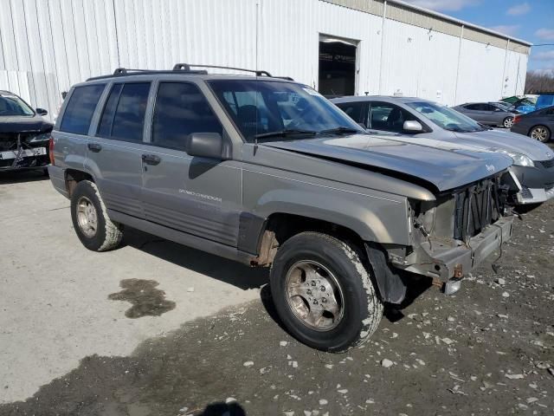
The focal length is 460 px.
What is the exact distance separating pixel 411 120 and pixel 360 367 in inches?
194

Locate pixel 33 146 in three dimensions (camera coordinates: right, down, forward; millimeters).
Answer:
(-4901, -1228, 9180)

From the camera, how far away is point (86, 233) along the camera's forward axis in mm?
5383

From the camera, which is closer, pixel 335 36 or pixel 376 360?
pixel 376 360

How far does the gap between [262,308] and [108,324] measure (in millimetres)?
1273

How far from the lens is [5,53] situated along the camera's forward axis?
10.8 meters

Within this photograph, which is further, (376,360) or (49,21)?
(49,21)

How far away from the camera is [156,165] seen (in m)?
4.09

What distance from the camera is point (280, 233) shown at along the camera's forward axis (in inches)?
140

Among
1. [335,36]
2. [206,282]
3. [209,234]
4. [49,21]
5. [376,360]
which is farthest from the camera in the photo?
[335,36]

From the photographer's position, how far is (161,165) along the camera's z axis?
4043mm

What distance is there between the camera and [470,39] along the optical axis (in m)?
30.3

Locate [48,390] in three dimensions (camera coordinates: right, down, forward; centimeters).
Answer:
(-146, 116, 290)

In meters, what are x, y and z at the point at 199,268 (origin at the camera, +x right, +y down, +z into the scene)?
(-0.83, 0.65, 4.91)

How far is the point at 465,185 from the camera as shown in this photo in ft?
10.1

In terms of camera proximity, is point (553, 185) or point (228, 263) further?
point (553, 185)

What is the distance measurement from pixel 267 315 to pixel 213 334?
1.63 feet

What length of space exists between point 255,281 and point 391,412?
2149mm

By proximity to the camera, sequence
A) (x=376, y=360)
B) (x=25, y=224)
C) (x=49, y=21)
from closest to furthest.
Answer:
1. (x=376, y=360)
2. (x=25, y=224)
3. (x=49, y=21)

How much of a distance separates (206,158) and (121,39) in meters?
10.5

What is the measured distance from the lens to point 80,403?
2.77m

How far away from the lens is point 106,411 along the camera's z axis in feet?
8.88

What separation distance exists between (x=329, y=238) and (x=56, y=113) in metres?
11.3
